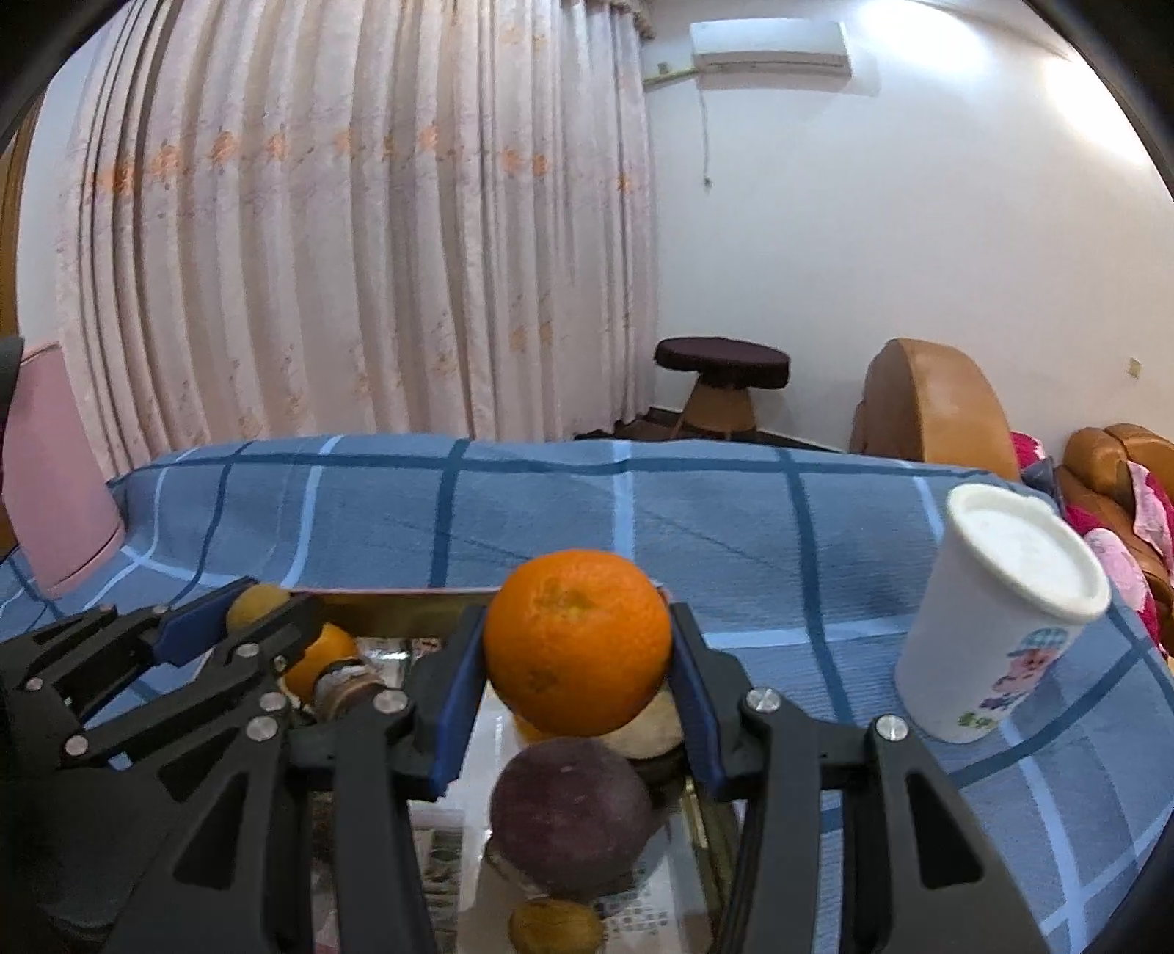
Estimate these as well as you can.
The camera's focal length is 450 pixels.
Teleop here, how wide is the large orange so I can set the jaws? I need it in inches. 1.7 in.
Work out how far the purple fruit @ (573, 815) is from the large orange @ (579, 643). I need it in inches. 2.1 in.
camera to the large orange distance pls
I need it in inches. 3.5 in.
